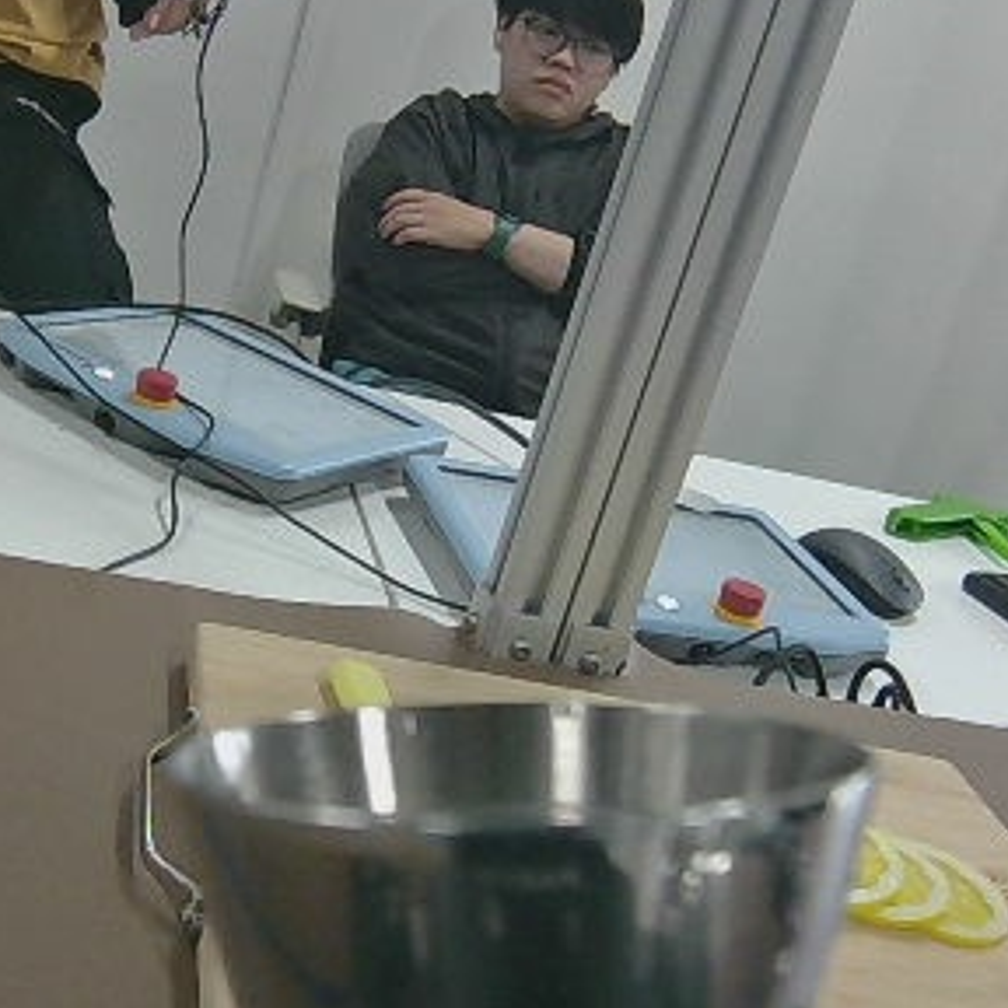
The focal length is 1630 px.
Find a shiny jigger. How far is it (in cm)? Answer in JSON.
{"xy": [530, 936], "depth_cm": 11.8}
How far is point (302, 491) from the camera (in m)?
1.092
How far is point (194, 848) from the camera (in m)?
0.139
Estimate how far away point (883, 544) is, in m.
1.376
